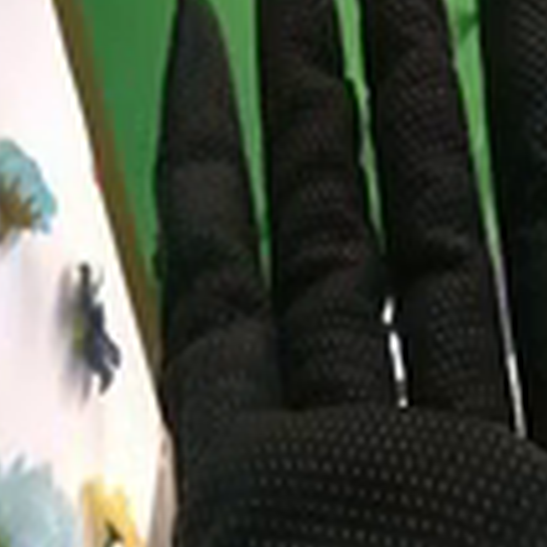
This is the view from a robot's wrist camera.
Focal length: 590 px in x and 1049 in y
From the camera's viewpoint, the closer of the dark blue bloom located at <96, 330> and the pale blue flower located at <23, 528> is the pale blue flower.
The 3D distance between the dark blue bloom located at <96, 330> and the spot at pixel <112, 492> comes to 5.7 centimetres.
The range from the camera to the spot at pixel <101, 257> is 45.3 centimetres.
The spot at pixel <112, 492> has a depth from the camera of 40.2 centimetres.
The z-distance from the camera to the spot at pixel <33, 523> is 28.9 centimetres.
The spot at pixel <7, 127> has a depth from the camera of 35.2 centimetres.
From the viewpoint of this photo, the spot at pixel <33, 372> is 33.8 centimetres away.
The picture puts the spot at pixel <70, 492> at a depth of 35.2 centimetres.
